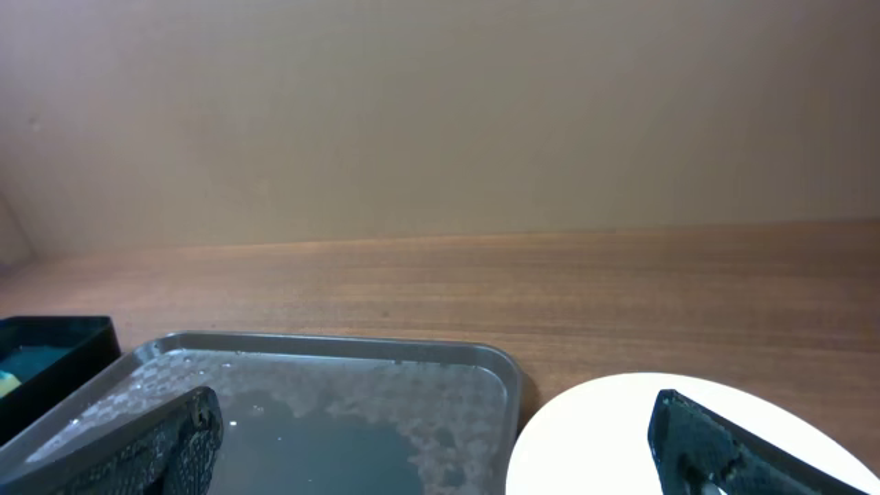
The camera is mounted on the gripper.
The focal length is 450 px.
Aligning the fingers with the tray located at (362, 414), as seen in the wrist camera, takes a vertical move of 19.4 centimetres down.
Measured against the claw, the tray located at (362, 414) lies left.
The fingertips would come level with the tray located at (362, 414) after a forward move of 19.0 centimetres.
